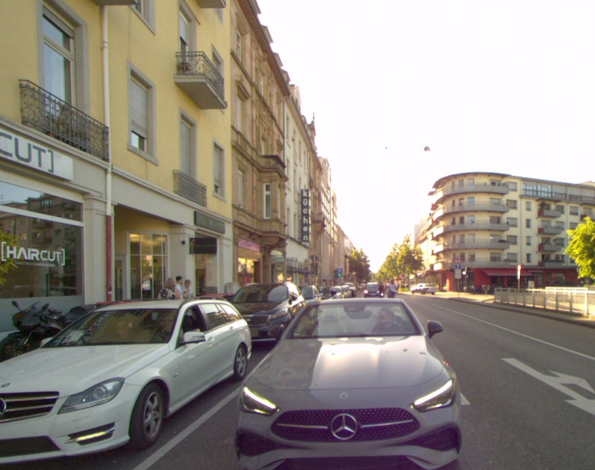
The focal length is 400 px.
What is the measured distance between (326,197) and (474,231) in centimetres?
2268

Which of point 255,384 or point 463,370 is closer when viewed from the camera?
point 255,384

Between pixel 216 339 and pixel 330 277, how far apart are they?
55410 millimetres

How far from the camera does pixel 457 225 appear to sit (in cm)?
5790

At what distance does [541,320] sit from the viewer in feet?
50.4

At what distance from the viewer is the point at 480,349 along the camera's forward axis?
8858 mm

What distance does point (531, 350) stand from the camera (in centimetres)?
839

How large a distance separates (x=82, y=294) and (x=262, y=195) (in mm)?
15214

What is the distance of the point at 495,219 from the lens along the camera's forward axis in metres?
58.3

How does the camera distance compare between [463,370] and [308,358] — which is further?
[463,370]

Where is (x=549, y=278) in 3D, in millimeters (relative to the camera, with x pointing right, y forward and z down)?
(41836, 59758, 6735)

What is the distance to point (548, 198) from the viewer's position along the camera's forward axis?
5983cm

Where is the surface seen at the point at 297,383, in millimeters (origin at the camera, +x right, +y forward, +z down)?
(19, 3232, 1214)

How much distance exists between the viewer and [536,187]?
60206 mm

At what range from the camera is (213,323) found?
633 centimetres

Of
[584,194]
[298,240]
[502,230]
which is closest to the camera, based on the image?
[298,240]

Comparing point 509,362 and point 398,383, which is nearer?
point 398,383

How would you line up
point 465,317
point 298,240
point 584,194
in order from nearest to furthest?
1. point 465,317
2. point 298,240
3. point 584,194

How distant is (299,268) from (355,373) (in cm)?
3080

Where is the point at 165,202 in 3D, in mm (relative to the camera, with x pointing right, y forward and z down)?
(-4043, 14331, -959)

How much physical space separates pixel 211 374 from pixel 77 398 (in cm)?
211

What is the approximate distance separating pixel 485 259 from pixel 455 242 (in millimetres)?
5099

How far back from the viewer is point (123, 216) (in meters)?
14.9
